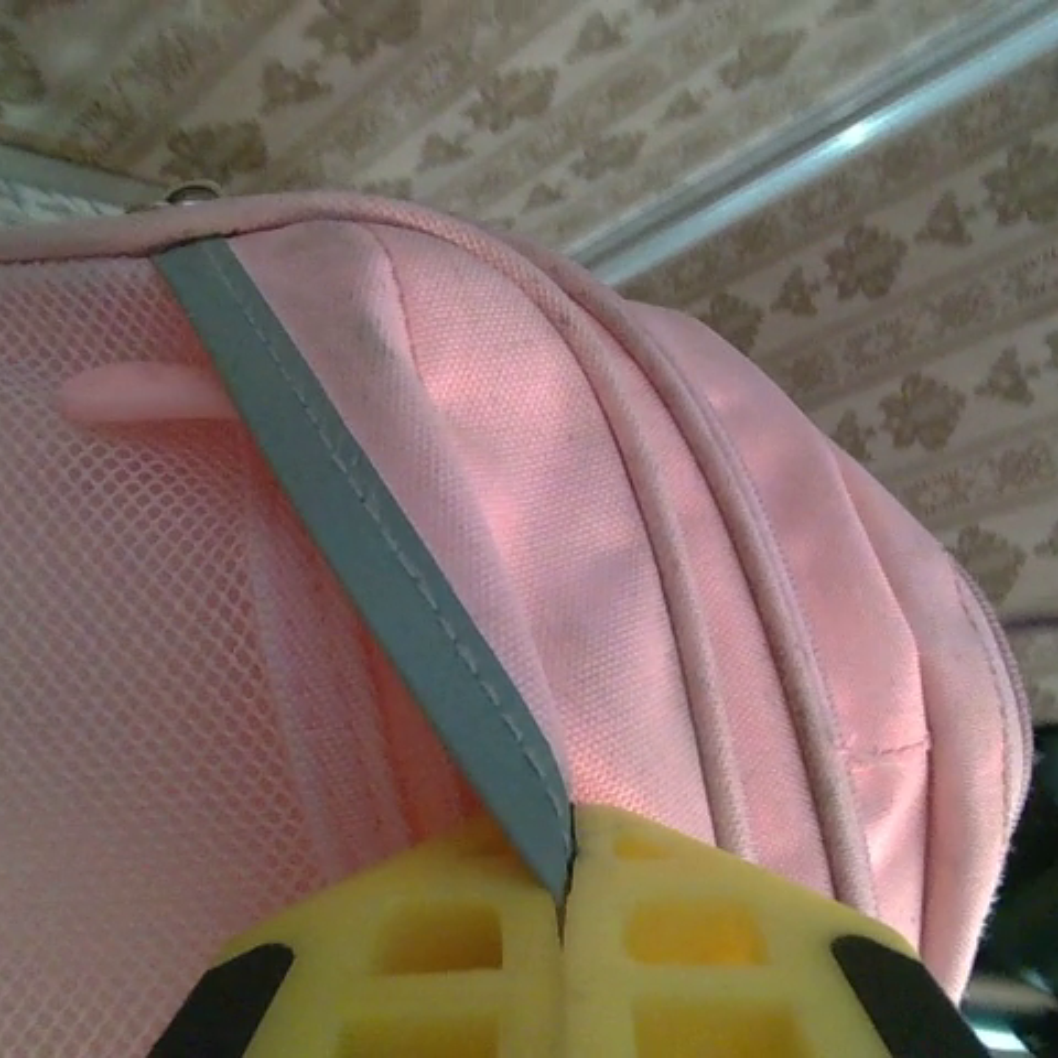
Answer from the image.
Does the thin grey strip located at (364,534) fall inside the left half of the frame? yes
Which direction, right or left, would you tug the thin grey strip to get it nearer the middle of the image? right
